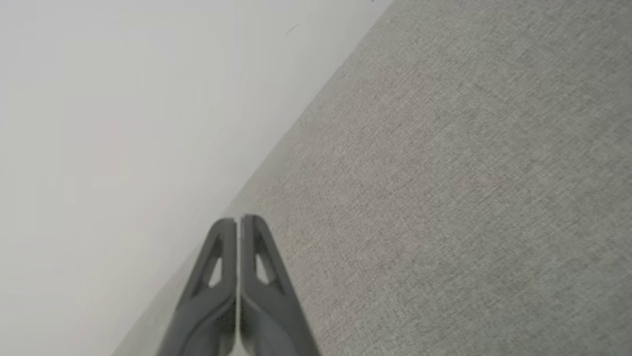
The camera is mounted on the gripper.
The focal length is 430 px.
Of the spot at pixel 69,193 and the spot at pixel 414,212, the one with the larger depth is the spot at pixel 69,193.
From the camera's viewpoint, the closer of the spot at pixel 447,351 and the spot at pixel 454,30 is the spot at pixel 447,351.
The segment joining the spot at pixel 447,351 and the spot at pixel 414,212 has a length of 7cm.
